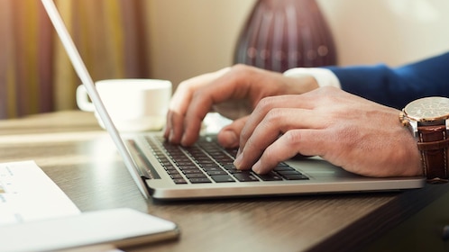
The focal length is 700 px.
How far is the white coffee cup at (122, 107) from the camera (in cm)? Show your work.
Endpoints: (75, 96), (171, 96)
True span ≈ 13.9 cm
Apparent span = 171 - 75 = 96 px
Depth = focal length × true span / apparent span = 700 × 13.9 / 96 = 101.4 cm
